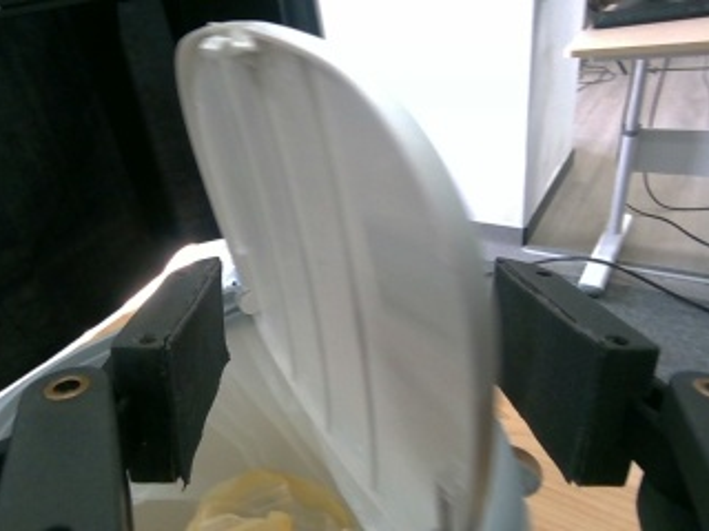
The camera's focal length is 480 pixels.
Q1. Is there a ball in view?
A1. no

Q2. Point to a grey-legged desk, then give the depth in mm.
A2. <639, 142>, 1558 millimeters

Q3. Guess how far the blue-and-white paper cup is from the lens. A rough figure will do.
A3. I'd need a view that shows the blue-and-white paper cup, and this one doesn't.

Q4. Calculate the distance from the spot at pixel <650, 388> to the spot at pixel <278, 295>. A rough figure will do.
A4. 146 millimeters

Q5. So which is further, the spot at pixel <40, 136> or the spot at pixel <180, 122>?
A5. the spot at pixel <180, 122>

